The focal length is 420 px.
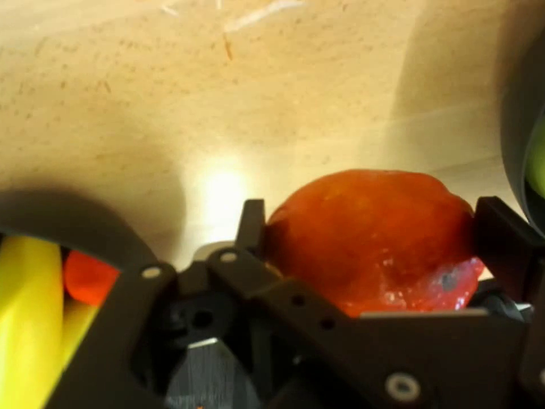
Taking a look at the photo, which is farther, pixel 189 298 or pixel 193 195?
pixel 193 195

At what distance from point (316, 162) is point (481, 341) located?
18.6 cm

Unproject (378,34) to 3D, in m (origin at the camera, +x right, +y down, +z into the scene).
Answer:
(0.056, -0.090, 0.218)

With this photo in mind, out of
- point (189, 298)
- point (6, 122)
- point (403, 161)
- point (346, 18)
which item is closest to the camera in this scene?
point (189, 298)

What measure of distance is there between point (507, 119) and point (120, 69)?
0.204 meters

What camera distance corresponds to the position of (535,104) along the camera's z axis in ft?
0.596

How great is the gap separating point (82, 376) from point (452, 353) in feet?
0.232

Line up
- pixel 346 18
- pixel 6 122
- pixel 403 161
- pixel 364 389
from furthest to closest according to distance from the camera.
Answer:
pixel 403 161 > pixel 6 122 > pixel 346 18 > pixel 364 389

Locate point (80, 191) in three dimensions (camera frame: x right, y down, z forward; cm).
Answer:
(-11.5, -0.8, 26.3)

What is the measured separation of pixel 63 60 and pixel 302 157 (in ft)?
0.444

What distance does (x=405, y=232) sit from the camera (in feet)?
0.424

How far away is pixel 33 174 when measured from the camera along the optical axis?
25.4 cm

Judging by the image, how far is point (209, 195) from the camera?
270 millimetres

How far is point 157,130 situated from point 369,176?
0.467 ft

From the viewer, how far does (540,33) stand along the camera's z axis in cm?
22.0

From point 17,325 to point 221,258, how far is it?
174mm

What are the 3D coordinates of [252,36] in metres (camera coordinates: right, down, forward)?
(-0.010, -0.086, 0.216)

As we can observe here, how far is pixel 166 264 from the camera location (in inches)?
4.47

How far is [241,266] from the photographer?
111 millimetres

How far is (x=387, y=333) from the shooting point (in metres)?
0.088

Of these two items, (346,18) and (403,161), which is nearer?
(346,18)

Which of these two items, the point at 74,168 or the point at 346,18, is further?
the point at 74,168

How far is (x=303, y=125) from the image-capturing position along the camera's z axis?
0.805 feet
